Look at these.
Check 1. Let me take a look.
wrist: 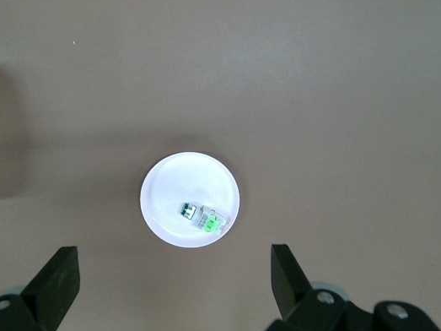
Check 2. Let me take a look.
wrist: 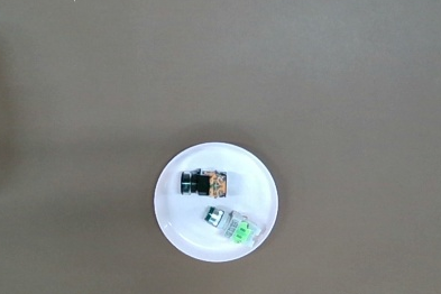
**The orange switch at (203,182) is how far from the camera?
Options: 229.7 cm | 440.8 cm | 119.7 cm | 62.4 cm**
62.4 cm

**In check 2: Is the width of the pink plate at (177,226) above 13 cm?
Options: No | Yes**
Yes

